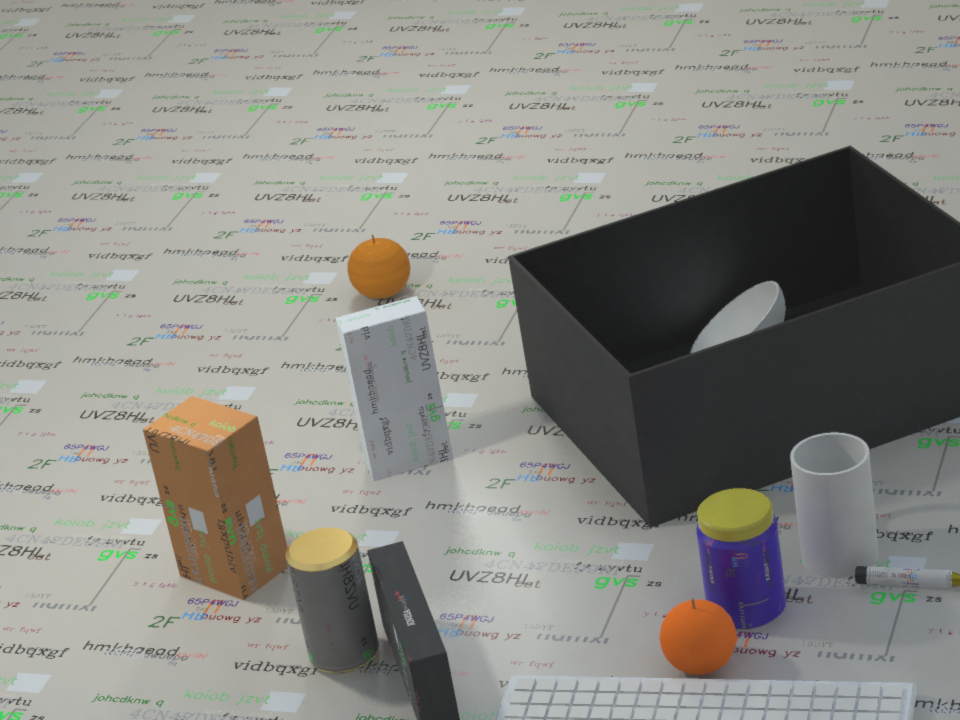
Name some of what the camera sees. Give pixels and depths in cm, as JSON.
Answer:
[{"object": "can", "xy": [332, 600], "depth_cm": 232.9}]

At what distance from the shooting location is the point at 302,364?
289.1cm

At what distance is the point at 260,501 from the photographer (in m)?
2.487

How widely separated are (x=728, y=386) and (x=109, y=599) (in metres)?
0.639

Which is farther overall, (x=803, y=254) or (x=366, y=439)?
(x=803, y=254)

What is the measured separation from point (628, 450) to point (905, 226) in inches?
16.82

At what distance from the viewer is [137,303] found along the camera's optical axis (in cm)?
308.3

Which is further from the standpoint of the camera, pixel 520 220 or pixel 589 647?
pixel 520 220

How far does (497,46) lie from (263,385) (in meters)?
0.905

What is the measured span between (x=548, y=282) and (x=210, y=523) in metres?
0.462

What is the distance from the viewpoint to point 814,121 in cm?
323.1

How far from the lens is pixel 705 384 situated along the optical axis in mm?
2456

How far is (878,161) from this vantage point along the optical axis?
310.8 centimetres

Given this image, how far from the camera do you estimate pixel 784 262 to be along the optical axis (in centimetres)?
279.7

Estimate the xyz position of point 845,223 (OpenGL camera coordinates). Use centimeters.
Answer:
(39.6, 14.8, -280.6)

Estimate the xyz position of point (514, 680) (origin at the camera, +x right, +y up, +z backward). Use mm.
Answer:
(31, -284, -2300)

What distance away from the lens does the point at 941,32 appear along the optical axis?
3406 mm

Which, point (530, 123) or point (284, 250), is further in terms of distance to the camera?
point (530, 123)
